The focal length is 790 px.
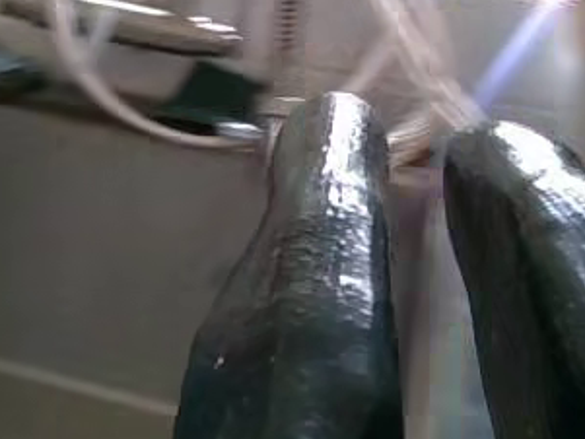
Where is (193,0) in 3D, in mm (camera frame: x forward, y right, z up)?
(558, -73, 160)

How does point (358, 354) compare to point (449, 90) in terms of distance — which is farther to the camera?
point (449, 90)

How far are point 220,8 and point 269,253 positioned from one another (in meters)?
0.53

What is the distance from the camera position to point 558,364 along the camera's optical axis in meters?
0.06

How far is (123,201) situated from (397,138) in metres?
0.24

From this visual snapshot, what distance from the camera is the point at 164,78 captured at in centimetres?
60.8

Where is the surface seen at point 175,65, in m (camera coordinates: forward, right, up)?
(0.605, -0.092, 0.122)

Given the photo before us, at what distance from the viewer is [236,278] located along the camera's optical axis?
0.07 meters

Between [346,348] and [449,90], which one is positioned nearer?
[346,348]

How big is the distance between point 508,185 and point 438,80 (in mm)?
402

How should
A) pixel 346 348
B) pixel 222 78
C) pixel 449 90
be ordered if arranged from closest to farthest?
pixel 346 348 → pixel 449 90 → pixel 222 78

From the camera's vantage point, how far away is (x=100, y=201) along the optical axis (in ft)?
1.97

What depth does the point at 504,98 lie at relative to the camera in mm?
534

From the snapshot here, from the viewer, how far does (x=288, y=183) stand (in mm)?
80

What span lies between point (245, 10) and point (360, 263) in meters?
0.53

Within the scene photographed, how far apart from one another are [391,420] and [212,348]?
14 millimetres

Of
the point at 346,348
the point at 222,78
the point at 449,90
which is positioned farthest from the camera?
the point at 222,78

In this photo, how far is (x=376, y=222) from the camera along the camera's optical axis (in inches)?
2.90

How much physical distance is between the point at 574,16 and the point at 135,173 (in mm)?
329

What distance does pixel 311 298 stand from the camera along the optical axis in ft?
0.20

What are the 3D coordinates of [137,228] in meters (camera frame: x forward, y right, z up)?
(0.602, -0.119, -0.005)

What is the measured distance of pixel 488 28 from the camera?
53.5cm

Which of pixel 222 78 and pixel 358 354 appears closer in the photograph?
pixel 358 354
